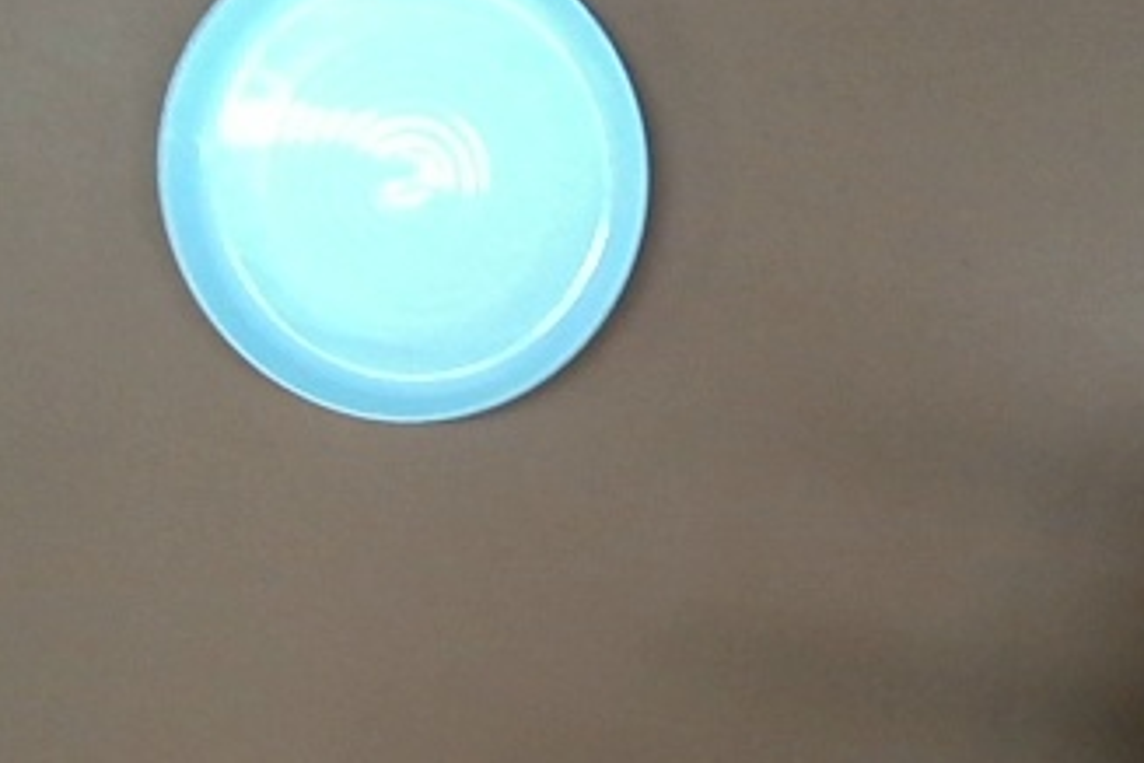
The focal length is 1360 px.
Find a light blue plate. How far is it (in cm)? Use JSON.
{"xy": [404, 152], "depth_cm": 52.1}
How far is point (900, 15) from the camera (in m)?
0.517
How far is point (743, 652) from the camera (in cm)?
56.8
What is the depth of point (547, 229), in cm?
52.5
